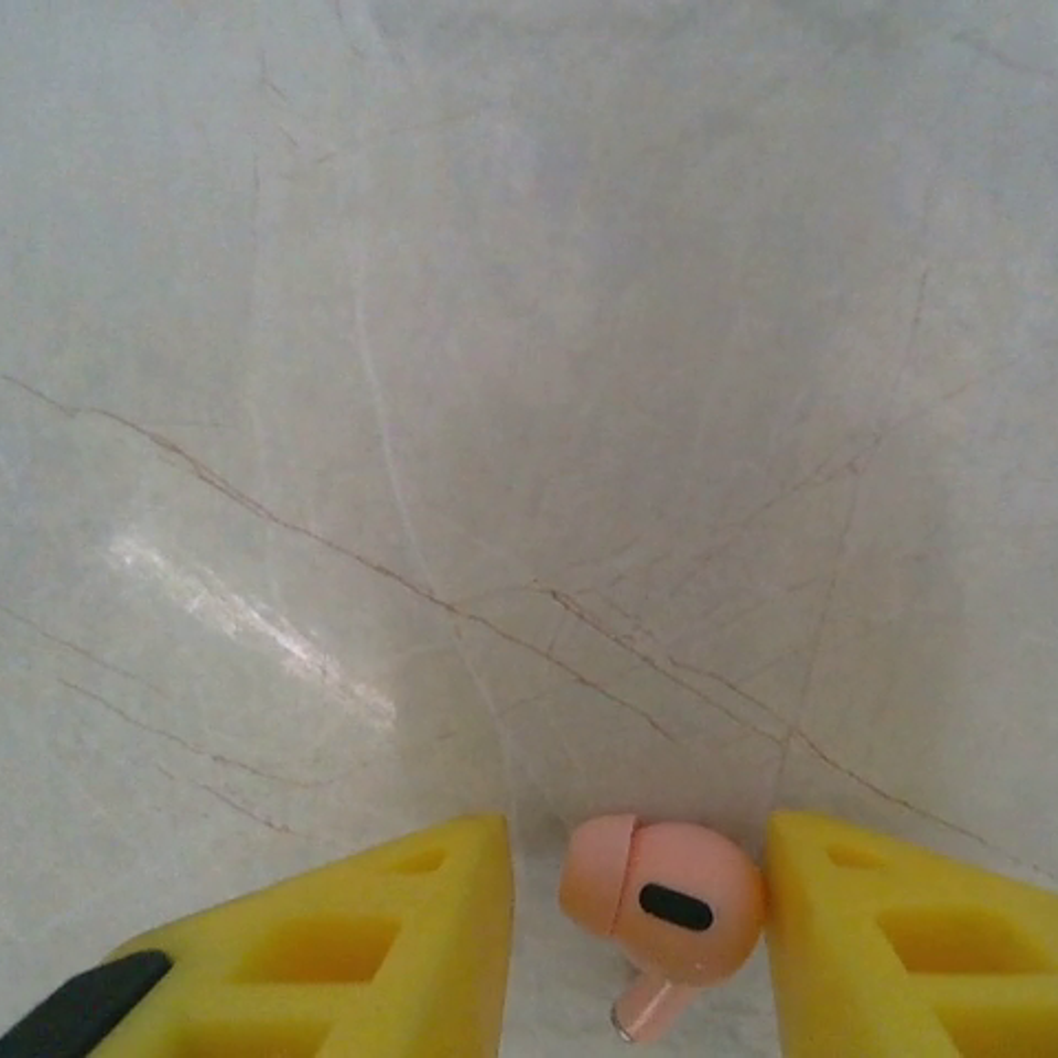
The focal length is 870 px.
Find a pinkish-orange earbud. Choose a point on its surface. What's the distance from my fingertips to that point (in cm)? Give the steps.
Where the fingertips would meet: pixel (633, 858), depth ≈ 9.3 cm
Pinkish-orange earbud: pixel (664, 898), depth ≈ 8.4 cm
Forward = object depth - fingertip depth = 8.4 - 9.3 = -0.9 cm
Right of the fingertips ≈ 0.3 cm
Down from the fingertips ≈ 0.1 cm
Distance = sqrt(forward^2 + right^2 + down^2) = sqrt((-0.9)^2 + 0.3^2 + 0.1^2) = 1.0 cm
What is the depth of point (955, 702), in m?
0.088
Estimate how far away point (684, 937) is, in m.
0.083
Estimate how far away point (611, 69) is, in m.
0.069
